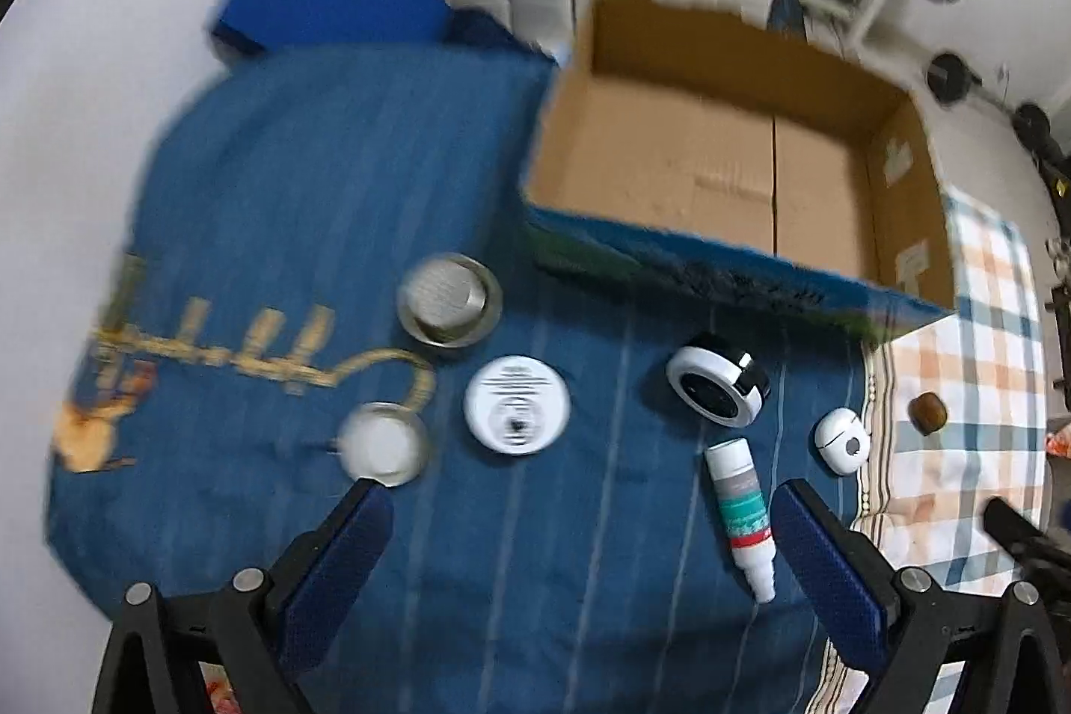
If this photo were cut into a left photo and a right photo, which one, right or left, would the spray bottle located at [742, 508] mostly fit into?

right

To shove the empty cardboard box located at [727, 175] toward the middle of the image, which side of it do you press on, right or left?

right

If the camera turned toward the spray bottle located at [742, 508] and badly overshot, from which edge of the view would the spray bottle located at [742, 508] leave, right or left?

left

